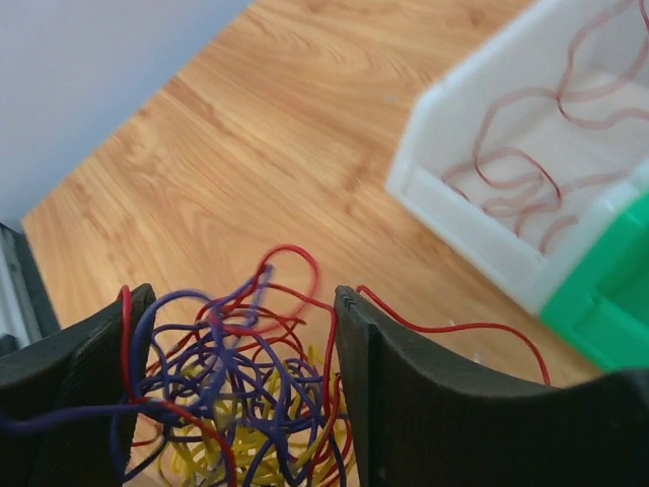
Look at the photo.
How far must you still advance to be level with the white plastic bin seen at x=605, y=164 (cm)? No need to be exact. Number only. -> 13
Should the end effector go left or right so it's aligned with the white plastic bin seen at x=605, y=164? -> right
